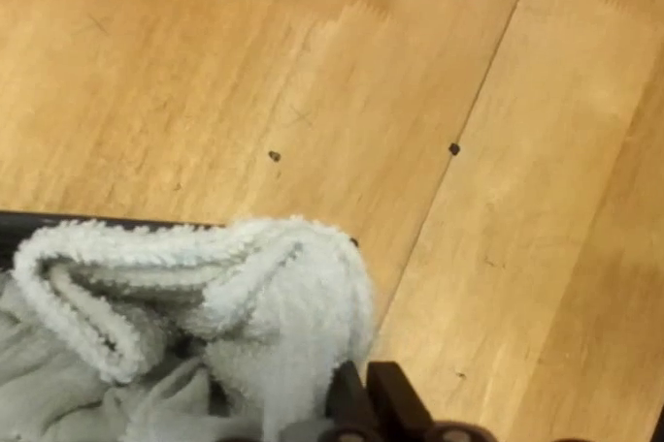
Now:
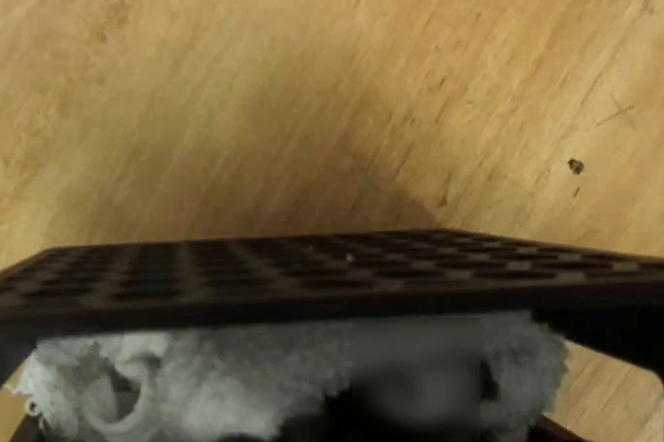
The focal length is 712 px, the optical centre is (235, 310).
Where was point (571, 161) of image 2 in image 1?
[270, 153]
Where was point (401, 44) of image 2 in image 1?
[132, 80]
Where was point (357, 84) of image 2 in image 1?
[103, 109]
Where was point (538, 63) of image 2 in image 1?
[234, 87]
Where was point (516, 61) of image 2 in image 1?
[218, 87]
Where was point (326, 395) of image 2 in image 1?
moved
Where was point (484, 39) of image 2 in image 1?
[192, 73]
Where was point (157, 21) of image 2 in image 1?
out of view
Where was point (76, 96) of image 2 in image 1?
out of view
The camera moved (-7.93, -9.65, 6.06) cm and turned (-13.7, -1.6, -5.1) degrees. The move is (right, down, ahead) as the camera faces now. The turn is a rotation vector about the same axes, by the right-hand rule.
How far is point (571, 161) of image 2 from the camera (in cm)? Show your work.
Same point in image 1: (270, 153)
Lens distortion: small
Corrected for the turn = (270, 153) rotated by (13.7, 1.6, 5.1) degrees = (317, -34)
Parallax in x = 317 − 571 = -254 px
Pixels from centre = 317 − 235 = 82 px
Depth = (focal length × move right − pixels from centre × move ahead) / parallax = (712 × (-7.93) − 82 × 6.06) / (-254) = (-5646.16 − 496.92) / (-254) = -6143.08 / (-254) = 24.2 cm
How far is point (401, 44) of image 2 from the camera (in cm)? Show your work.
Same point in image 1: (132, 80)
Lens distortion: small
Corrected for the turn = (132, 80) rotated by (13.7, 1.6, 5.1) degrees = (173, -135)
Parallax in x = 173 − 401 = -228 px
Pixels from centre = 173 − 235 = -62 px
Depth = (focal length × move right − pixels from centre × move ahead) / parallax = (712 × (-7.93) − (-62) × 6.06) / (-228) = (-5646.16 − (-375.72)) / (-228) = -5270.44 / (-228) = 23.1 cm
